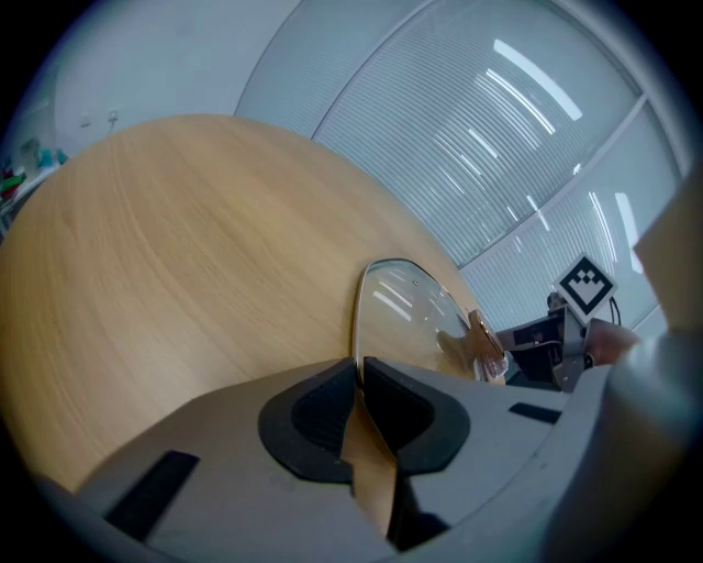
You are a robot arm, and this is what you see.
Operator: From the camera's point of view, is point (x=316, y=240) or point (x=279, y=247) farther away?
A) point (x=316, y=240)
B) point (x=279, y=247)
Robot: A)
Operator: Tell me the distance from the camera to point (x=299, y=212).
A) 4.3 cm
B) 8.9 cm
C) 2.0 cm
D) 18.4 cm
Robot: D)
Operator: Which sits further from the lens, point (x=335, y=268) or point (x=493, y=291)?
A) point (x=493, y=291)
B) point (x=335, y=268)
Robot: A)
Operator: Estimate depth: point (x=254, y=285).
A) 10.5 cm
B) 23.0 cm
C) 109.0 cm
D) 50.0 cm
Robot: A)
Operator: How far does point (x=458, y=169) lie from the point of view of this shot?
A) 95.6 cm
B) 53.5 cm
Robot: B)
Operator: Measure point (x=335, y=268) to point (x=458, y=169), straight line.
A) 157.3 cm
B) 33.7 cm
C) 72.8 cm
D) 339.7 cm
Robot: C)
